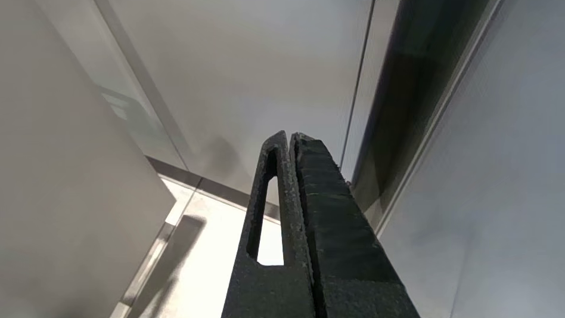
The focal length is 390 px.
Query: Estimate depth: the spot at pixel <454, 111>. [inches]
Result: 10.0 in
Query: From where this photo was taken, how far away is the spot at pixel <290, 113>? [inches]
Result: 19.1 in
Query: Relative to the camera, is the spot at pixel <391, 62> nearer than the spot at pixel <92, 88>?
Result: Yes
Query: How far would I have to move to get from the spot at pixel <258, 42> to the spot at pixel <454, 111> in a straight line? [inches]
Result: 8.6 in
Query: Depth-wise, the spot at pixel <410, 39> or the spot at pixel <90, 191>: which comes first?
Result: The spot at pixel <410, 39>
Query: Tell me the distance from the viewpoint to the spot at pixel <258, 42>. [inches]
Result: 15.7 in
